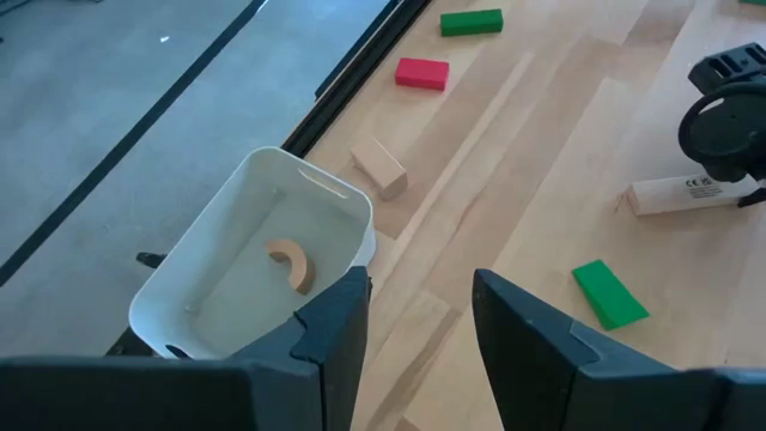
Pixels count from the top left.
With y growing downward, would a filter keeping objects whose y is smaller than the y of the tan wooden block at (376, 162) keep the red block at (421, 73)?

Yes.

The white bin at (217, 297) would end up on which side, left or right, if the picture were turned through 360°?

Left.

